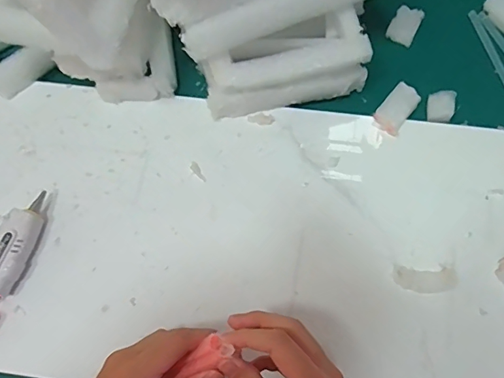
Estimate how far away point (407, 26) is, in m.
0.483
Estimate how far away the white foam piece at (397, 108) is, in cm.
44.6
